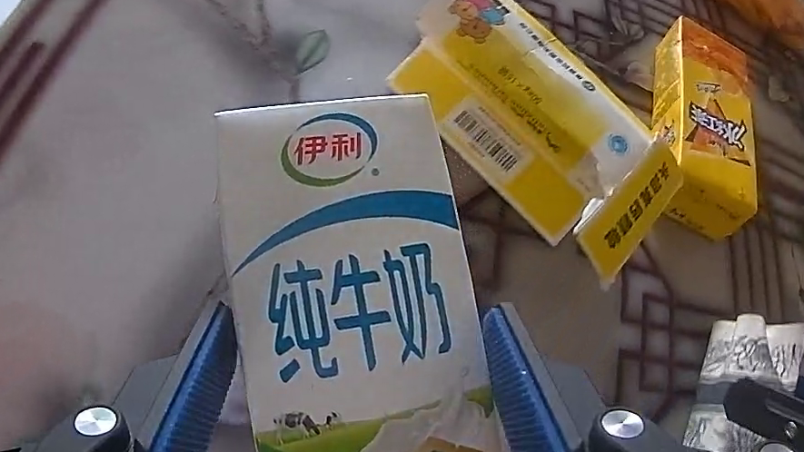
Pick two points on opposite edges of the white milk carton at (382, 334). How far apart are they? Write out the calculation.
True size ≈ 5.2 cm
Endpoints: (242, 363), (477, 316)
Size in the image = √((477 − 242)² + (363 − 316)²) = 240 px
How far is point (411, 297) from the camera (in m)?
0.118
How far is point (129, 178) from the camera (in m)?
0.234
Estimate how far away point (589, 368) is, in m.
0.221
